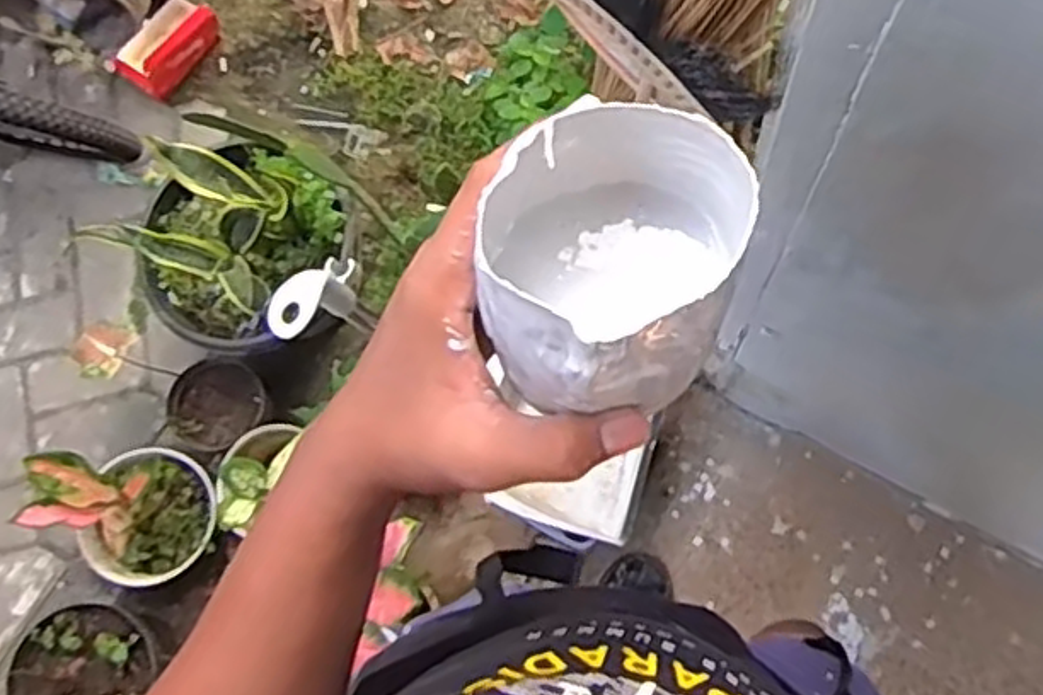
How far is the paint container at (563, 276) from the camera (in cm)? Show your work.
Endpoints: (592, 97), (592, 414)
Real size ≈ 11.0 cm
Apparent size = 414 − 97 = 317 px
Focal length ≈ 960 px
Depth = focal length × real size / apparent size = 960 × 11.0 / 317 = 33.3 cm
